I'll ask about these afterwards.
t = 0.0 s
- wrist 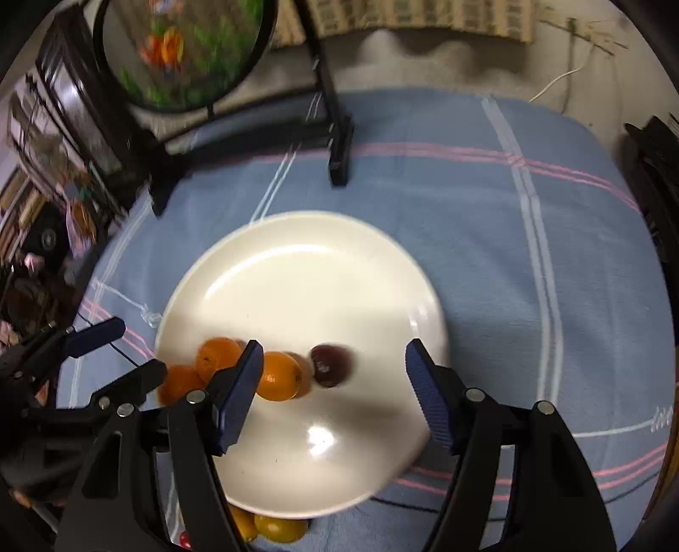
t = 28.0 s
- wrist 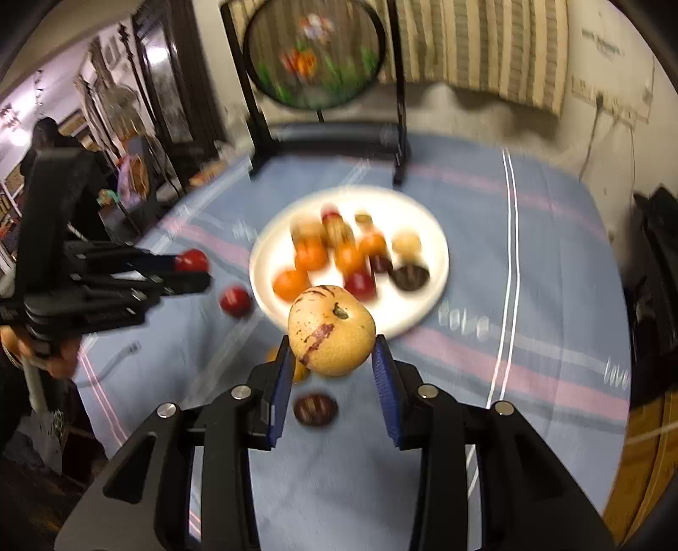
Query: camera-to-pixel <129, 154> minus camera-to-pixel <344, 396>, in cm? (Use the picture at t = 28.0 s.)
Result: 116.4 centimetres
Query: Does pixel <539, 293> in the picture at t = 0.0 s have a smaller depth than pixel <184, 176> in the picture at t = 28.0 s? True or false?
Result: true
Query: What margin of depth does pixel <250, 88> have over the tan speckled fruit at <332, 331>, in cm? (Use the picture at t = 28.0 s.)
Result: 35.3 centimetres
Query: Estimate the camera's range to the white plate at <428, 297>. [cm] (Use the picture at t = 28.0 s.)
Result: 26.9 centimetres
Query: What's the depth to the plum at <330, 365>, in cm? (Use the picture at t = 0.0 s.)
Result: 17.2 centimetres
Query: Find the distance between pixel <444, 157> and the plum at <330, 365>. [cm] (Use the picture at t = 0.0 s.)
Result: 25.6 centimetres
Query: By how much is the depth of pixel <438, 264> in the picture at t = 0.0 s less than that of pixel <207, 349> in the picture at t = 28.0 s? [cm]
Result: 8.9 centimetres
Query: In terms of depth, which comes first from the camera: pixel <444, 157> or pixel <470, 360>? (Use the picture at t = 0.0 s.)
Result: pixel <470, 360>
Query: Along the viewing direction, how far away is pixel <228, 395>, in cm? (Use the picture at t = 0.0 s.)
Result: 7.5 centimetres
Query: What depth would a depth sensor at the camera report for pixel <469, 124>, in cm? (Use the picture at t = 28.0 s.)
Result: 84.3 centimetres
